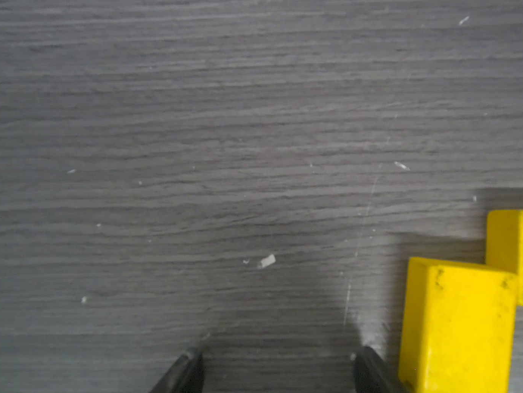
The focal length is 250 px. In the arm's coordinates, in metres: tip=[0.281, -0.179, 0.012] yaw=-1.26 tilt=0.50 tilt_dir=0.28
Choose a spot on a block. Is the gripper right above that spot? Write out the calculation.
Block: pixel (458, 326)
Spot straight below the gripper: (272, 362)
Error right in the picture ≈ 0.058 m
Error up in the picture ≈ 0.018 m
Picture right, in the arm's axes = (cos(yaw), sin(yaw)) = (cos(-1.26), sin(-1.26)) = (0.306, -0.952)
Picture up, in the arm's axes = (-sin(yaw), cos(yaw)) = (0.952, 0.306)
Move = error right × picture right + error up × picture up = 0.058 × (0.306, -0.952) + 0.018 × (0.952, 0.306) = (0.035, -0.050) m
New position = tip + move = (0.281, -0.179) + (0.035, -0.050) = (0.316, -0.229) m
Distance to move = √(0.035² + (-0.050)²) = 0.061 m
Lined up (within 0.02 m)? 0.061 ≥ 0.02, so no
